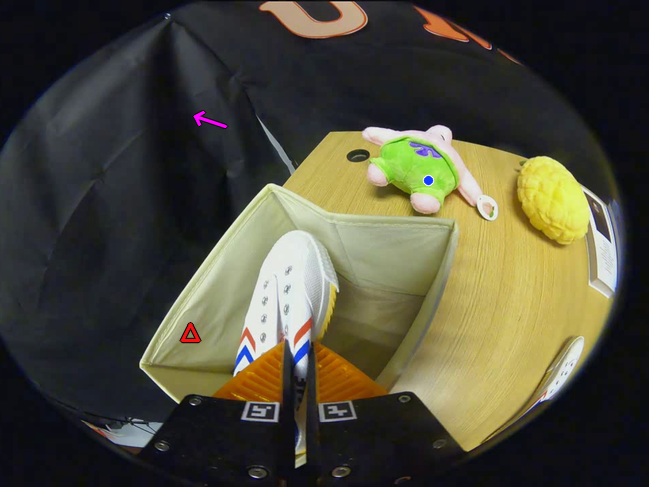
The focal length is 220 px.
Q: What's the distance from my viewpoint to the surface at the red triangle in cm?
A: The camera is 19.7 cm from the surface at the red triangle.
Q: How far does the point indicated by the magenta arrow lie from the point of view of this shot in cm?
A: 56.1 cm from the camera.
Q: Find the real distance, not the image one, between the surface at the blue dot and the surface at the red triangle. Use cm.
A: About 40.5 cm apart.
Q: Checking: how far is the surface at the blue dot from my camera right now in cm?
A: Approximately 31.1 cm.
